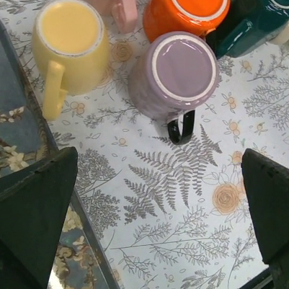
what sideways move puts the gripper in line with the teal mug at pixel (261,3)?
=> 10.9 cm to the right
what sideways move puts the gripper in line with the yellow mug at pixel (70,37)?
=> 7.8 cm to the left
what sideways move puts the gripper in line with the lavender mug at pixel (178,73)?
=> 1.9 cm to the right
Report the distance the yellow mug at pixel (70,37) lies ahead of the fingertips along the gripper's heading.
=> Roughly 12.9 cm
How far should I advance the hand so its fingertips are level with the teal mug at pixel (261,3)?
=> Roughly 20.7 cm
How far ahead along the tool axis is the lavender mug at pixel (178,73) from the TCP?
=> Roughly 14.0 cm
